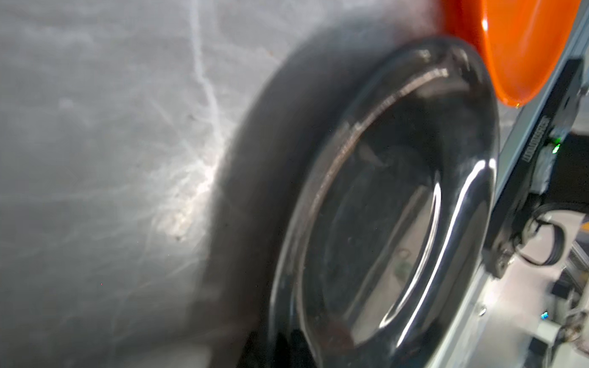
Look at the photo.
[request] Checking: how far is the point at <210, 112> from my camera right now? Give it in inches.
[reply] About 2.7 inches
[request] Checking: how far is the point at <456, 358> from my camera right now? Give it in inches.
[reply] About 10.3 inches
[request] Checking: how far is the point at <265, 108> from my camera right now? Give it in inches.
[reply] About 3.0 inches
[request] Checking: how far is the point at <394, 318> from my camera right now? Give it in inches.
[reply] About 5.8 inches
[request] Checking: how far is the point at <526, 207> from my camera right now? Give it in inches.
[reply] About 10.3 inches
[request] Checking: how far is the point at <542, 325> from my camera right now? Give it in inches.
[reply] About 24.5 inches
